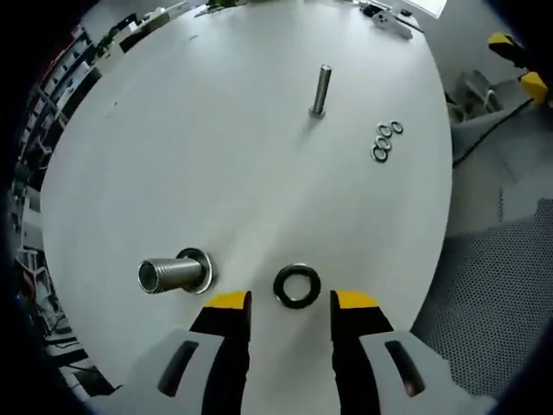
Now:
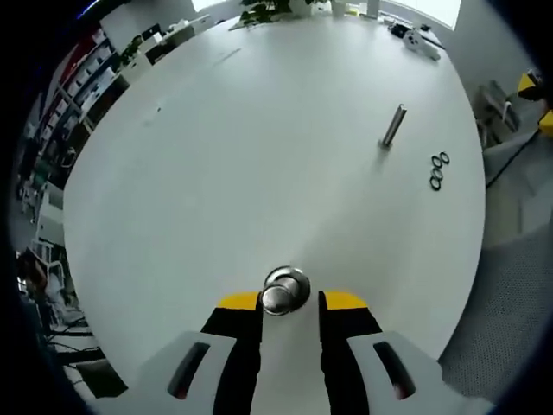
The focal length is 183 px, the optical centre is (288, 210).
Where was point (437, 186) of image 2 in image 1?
[383, 157]
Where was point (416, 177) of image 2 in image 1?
[356, 148]
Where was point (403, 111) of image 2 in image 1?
[328, 71]
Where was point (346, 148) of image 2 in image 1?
[269, 120]
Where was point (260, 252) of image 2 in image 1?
[177, 233]
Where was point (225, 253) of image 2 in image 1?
[151, 236]
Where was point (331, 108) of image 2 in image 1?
[263, 82]
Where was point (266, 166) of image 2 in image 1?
[188, 147]
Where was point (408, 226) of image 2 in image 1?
[339, 204]
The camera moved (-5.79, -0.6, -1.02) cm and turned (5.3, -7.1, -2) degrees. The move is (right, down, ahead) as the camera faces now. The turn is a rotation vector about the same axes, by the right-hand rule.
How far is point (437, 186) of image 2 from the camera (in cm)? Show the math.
In image 1: (383, 157)
Lens distortion: too large to triangulate
Estimated depth ≈ 16.2 cm
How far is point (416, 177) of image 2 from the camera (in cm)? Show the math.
In image 1: (356, 148)
Lens distortion: too large to triangulate
Estimated depth ≈ 16.8 cm
